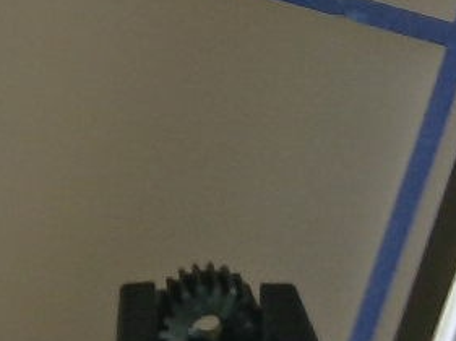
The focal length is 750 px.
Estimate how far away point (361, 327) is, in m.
0.332
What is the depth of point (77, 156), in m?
0.318
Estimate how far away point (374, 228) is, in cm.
32.4
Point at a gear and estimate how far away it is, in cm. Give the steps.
Position in the image: (208, 309)
Opposite edges: (161, 323), (258, 323)
Apparent span = 258 - 161 = 97 px
True span ≈ 1.8 cm
Distance from the camera = focal length · true span / apparent span = 750 · 1.8 / 97 = 13.9 cm
